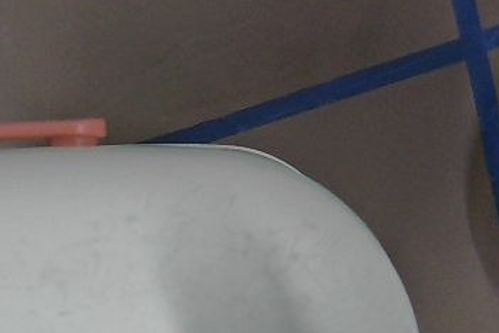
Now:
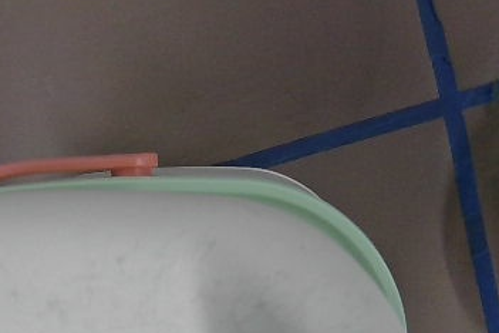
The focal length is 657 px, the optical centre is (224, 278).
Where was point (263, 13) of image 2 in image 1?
out of view
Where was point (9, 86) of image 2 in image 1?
out of view
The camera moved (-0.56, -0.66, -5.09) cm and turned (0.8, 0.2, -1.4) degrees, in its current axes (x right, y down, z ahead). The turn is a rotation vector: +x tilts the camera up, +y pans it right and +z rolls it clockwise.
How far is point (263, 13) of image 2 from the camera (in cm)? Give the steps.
Same point in image 1: out of view, so can't triangulate
Estimated depth ≈ 35.3 cm
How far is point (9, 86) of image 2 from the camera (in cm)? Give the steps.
Same point in image 1: out of view, so can't triangulate
Estimated depth ≈ 37.0 cm
